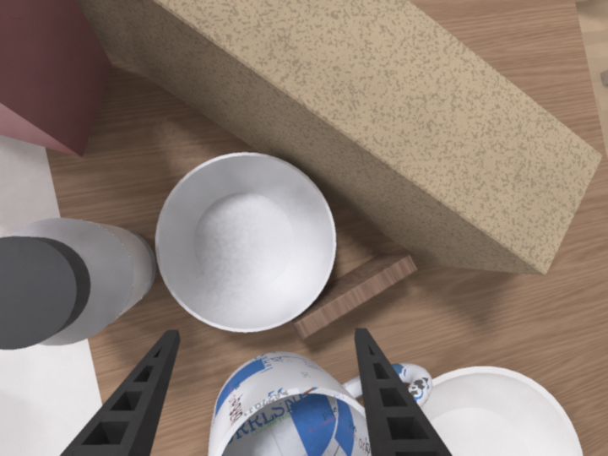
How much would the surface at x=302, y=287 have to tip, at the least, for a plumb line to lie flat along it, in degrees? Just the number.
24
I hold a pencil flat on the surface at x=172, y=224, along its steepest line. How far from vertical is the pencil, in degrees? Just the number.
24
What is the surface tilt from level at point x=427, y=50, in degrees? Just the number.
0
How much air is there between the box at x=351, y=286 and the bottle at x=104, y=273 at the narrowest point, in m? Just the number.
0.071
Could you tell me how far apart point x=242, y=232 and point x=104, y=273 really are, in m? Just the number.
0.095
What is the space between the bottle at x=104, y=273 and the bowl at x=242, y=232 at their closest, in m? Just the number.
0.005
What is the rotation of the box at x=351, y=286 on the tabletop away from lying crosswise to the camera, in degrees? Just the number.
28
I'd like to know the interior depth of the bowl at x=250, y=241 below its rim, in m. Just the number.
0.031
